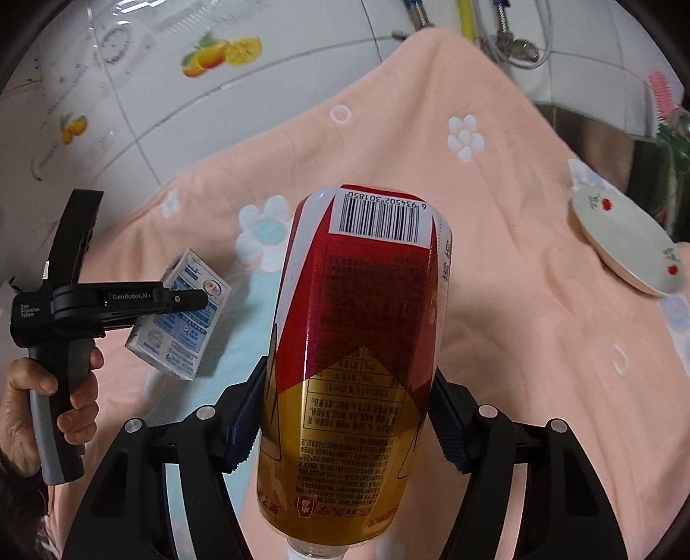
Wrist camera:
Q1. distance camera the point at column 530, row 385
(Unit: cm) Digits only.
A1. 13.9

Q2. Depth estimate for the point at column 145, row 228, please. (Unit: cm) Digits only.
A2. 28.1

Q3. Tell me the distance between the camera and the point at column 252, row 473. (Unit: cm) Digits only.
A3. 15.3

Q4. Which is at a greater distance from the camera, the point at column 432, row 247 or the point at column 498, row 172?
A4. point at column 498, row 172

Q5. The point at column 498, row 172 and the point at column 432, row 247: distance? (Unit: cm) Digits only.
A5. 19.9

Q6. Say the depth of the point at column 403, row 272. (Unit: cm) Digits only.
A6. 8.3

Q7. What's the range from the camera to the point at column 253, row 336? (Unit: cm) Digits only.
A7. 24.3

